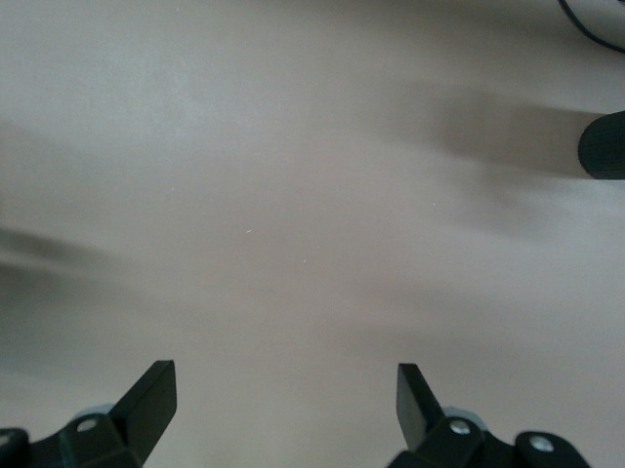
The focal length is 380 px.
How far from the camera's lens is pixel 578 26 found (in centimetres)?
53.3

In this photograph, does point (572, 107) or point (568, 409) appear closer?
point (572, 107)

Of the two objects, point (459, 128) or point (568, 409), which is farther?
point (568, 409)

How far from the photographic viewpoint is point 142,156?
564mm

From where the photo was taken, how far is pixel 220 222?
577 millimetres

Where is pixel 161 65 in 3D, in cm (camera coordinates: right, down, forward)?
(-22.3, -24.7, 54.5)

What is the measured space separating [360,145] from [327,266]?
19.0 centimetres

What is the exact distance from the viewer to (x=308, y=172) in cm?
56.6

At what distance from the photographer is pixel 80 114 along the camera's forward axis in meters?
0.555

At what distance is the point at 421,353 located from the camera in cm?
60.6

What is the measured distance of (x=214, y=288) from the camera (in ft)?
1.944

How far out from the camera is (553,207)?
0.571 meters

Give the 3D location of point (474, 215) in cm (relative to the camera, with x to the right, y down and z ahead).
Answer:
(24.2, -3.0, 57.4)

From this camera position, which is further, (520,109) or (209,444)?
(209,444)

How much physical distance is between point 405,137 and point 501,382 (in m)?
0.425

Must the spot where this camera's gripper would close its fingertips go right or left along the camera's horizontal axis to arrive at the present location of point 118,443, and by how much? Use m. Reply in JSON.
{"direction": "left", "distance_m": 0.045}

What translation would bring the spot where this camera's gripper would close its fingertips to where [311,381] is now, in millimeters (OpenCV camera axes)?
(4, 179, 451)

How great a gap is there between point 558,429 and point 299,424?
0.431m

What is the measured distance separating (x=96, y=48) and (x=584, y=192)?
755 mm

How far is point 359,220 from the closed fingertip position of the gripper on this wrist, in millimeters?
428

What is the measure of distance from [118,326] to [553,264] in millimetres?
694

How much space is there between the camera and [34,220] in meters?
0.578

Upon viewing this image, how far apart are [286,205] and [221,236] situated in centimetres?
11.2

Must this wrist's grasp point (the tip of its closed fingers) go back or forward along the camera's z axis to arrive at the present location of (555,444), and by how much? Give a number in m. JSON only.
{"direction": "back", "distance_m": 0.070}

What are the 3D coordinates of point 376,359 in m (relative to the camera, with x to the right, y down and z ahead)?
(0.099, 0.200, 0.608)
